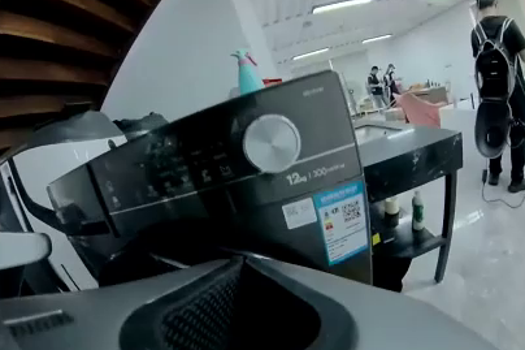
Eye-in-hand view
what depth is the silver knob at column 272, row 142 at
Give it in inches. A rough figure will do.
8 inches.
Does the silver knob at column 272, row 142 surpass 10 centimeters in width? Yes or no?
No.
